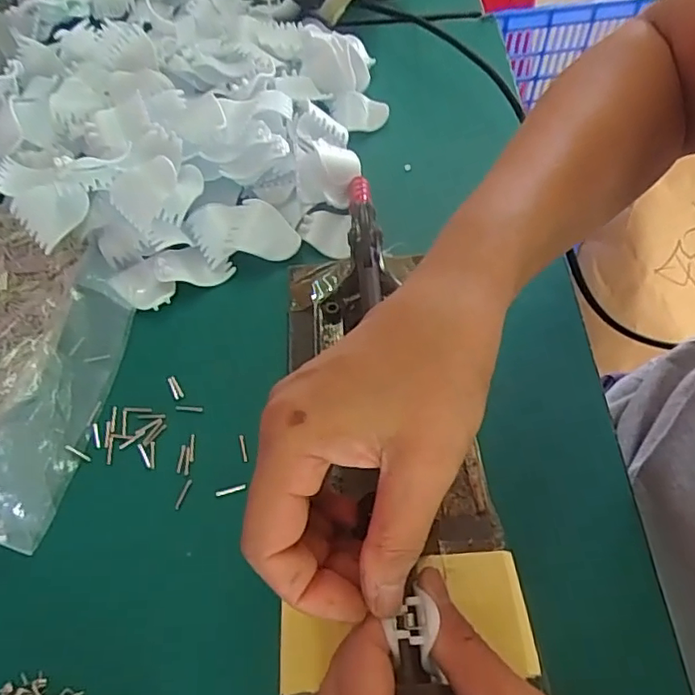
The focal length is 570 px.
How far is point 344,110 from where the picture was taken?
44.1cm

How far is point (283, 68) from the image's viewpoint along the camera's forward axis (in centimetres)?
44.6

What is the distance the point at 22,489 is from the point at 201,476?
0.09m

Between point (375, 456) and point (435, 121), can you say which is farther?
point (435, 121)

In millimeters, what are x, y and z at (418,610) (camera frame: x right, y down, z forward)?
(27, 99, 217)

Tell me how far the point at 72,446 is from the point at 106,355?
0.06m

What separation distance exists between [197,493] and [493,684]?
0.17m

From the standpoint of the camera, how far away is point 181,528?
290 millimetres

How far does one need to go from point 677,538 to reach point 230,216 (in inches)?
12.34

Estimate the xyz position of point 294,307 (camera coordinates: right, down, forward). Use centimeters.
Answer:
(-3.2, -2.4, 35.0)

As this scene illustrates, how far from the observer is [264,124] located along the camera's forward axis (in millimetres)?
380

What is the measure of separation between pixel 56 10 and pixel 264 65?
23.6cm

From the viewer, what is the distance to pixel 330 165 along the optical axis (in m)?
0.39

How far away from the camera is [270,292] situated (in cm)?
36.5

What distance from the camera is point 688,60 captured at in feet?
0.94

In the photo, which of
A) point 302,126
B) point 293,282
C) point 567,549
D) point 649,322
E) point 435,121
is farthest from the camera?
point 649,322

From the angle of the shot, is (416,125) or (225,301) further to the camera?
(416,125)

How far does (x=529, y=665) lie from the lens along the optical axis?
24.4cm

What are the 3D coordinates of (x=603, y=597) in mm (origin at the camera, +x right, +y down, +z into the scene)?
(121, 118, 271)

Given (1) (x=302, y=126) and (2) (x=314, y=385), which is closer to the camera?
(2) (x=314, y=385)

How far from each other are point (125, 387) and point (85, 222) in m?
0.12

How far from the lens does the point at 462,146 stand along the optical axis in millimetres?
435

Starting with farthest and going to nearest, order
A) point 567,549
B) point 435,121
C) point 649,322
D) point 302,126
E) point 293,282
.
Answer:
point 649,322
point 435,121
point 302,126
point 293,282
point 567,549
